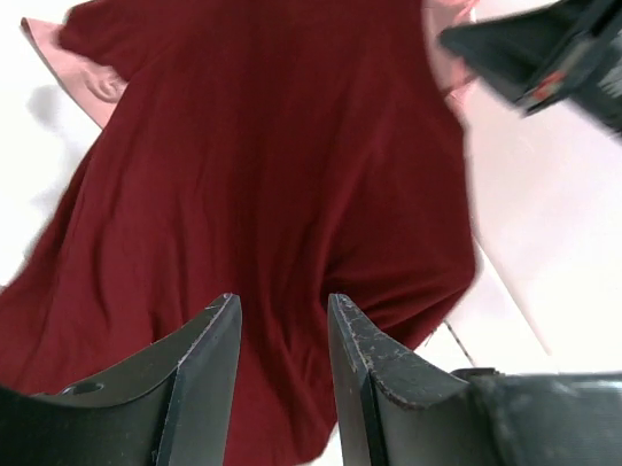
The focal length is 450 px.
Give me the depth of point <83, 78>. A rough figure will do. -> The z-distance from the camera to point <83, 78> is 19 inches.
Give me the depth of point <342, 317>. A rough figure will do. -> The z-distance from the camera to point <342, 317> is 5 inches.
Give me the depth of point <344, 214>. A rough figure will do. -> The z-distance from the camera to point <344, 214> is 14 inches.
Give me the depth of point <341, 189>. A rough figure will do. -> The z-distance from the camera to point <341, 189> is 14 inches.
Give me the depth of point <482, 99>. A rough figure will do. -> The z-distance from the camera to point <482, 99> is 29 inches.
